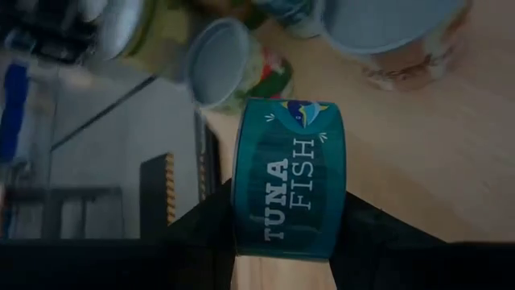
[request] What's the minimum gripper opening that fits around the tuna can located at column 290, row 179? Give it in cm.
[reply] 3.3 cm or so.
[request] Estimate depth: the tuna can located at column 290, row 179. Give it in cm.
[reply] Maybe 7.6 cm.
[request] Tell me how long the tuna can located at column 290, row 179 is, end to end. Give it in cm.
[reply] Roughly 5.4 cm.
